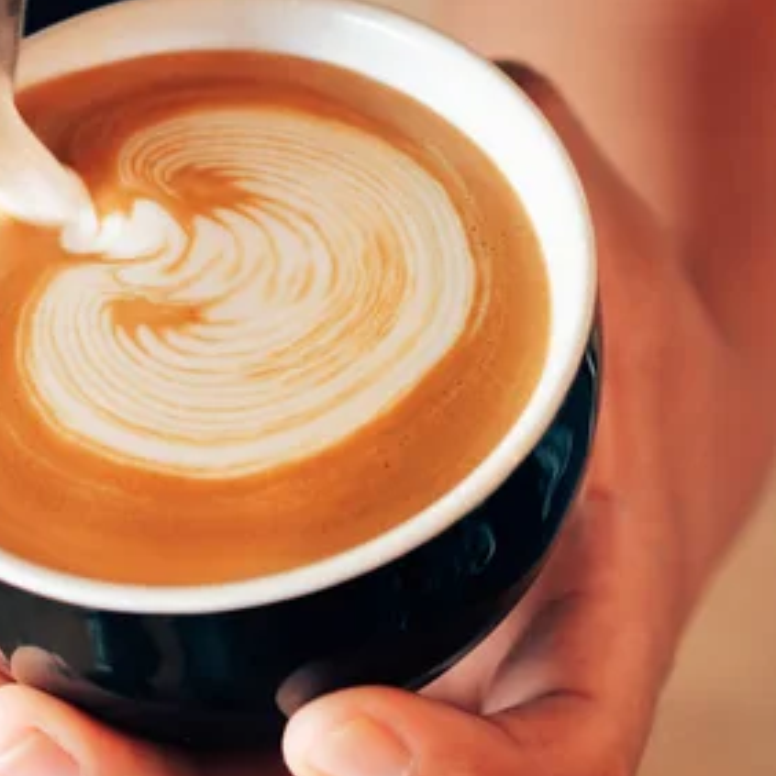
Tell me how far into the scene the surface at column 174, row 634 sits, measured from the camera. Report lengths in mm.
297mm.
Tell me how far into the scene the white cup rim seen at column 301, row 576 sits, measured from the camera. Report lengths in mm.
295mm.
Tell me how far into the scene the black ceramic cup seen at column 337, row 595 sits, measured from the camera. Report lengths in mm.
297mm.
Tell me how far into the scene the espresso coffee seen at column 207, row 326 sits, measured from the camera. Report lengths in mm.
346mm.
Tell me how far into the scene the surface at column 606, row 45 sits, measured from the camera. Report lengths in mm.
462mm.
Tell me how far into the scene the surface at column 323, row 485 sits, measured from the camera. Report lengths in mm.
319mm.
